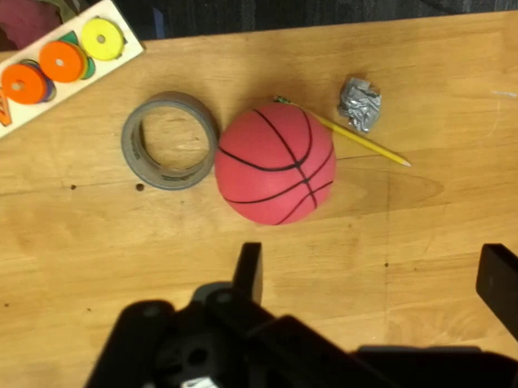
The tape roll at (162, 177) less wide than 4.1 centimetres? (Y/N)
N
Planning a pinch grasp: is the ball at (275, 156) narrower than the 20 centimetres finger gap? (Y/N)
Y
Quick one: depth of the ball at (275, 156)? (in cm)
34.5 centimetres
